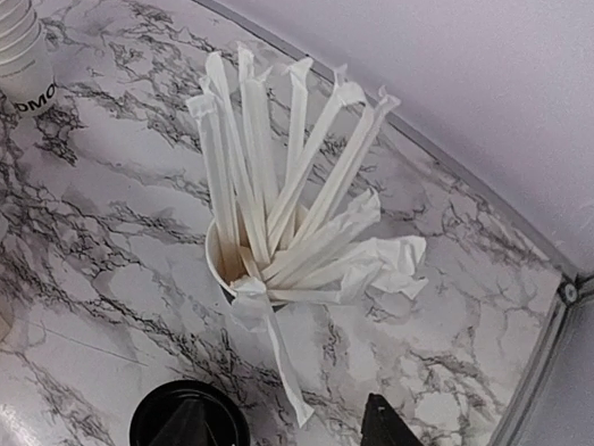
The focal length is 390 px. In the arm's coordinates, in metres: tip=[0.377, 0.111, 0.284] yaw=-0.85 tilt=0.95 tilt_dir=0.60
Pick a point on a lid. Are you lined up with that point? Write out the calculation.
Lid: at (226, 427)
Spot straight below the gripper: (239, 413)
Offset right in the image ≈ -0.009 m
Offset up in the image ≈ -0.011 m
Image right, in the arm's axes = (cos(yaw), sin(yaw)) = (cos(-0.85), sin(-0.85)) = (0.660, -0.751)
Image up, in the arm's axes = (-sin(yaw), cos(yaw)) = (0.751, 0.660)
Move = offset right × image right + offset up × image up = -0.009 × (0.660, -0.751) + (-0.011) × (0.751, 0.660) = (-0.014, -0.001) m
Goal = tip + move = (0.377, 0.111) + (-0.014, -0.001) = (0.363, 0.110) m
Length of the move = √((-0.014)² + (-0.001)²) = 0.014 m
Lined up (within 0.02 m)? 0.014 < 0.02, so yes
